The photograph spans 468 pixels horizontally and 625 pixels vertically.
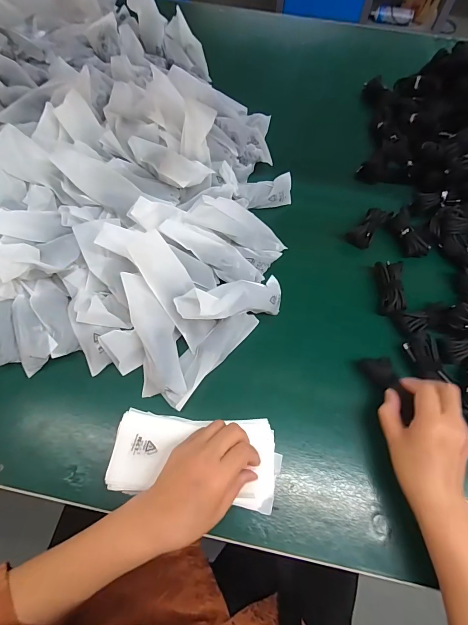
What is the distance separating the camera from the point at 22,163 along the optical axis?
0.440 meters

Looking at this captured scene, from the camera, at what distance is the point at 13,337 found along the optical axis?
0.414 metres

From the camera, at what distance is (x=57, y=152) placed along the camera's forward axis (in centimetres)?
42.1

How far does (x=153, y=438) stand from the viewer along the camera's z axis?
0.379 meters

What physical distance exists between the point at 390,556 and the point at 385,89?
725 mm

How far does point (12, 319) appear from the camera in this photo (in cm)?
41.8

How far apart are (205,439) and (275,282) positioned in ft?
0.725

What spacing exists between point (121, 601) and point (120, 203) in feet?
1.453

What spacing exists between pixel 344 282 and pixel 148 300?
285mm

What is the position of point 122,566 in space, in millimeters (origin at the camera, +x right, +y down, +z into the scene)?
(-99, 225, 298)

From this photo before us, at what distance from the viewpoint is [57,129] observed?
1.528ft

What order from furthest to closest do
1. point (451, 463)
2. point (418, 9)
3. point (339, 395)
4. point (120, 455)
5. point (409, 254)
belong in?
point (418, 9), point (409, 254), point (339, 395), point (120, 455), point (451, 463)

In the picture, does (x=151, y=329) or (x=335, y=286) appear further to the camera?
(x=335, y=286)

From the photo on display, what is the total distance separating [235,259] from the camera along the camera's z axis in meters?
0.449

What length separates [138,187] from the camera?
1.426ft

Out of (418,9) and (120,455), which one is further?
(418,9)

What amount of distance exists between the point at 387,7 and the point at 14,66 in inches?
84.32

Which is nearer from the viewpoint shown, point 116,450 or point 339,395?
point 116,450

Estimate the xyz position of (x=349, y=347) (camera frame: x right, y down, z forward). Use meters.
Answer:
(0.154, 0.046, 0.450)

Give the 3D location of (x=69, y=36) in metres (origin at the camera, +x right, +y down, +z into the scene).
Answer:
(-0.295, -0.494, 0.603)

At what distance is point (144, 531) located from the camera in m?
0.307

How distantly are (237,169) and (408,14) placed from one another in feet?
6.866

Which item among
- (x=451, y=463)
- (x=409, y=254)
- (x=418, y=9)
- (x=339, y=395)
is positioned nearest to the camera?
(x=451, y=463)
